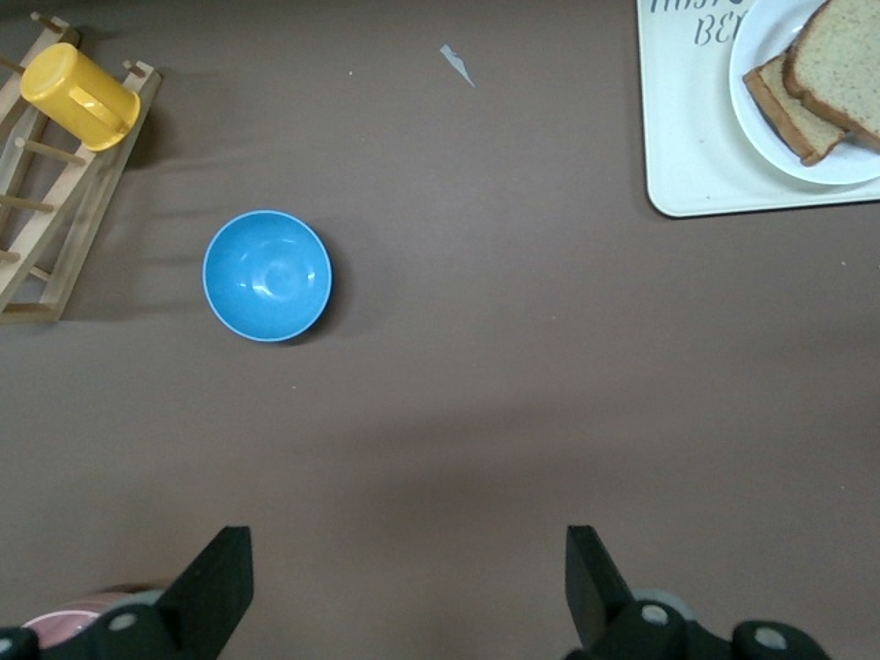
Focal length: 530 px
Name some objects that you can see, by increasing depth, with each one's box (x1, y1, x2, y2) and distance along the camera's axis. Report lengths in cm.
- yellow mug: [21, 43, 140, 151]; 47.1 cm
- bread slice: [784, 0, 880, 146]; 50.8 cm
- bread slice: [744, 52, 847, 165]; 53.0 cm
- white plate: [729, 0, 880, 184]; 54.9 cm
- white tray: [637, 0, 880, 217]; 57.1 cm
- wooden mug rack: [0, 12, 161, 323]; 58.0 cm
- blue bowl: [202, 210, 331, 342]; 58.5 cm

